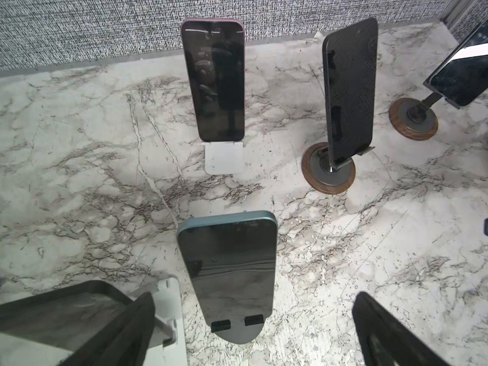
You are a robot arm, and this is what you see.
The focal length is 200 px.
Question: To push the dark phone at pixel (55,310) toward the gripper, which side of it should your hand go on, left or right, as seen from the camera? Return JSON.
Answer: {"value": "left"}

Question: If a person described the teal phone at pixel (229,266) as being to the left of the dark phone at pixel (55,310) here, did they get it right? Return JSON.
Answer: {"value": "no"}

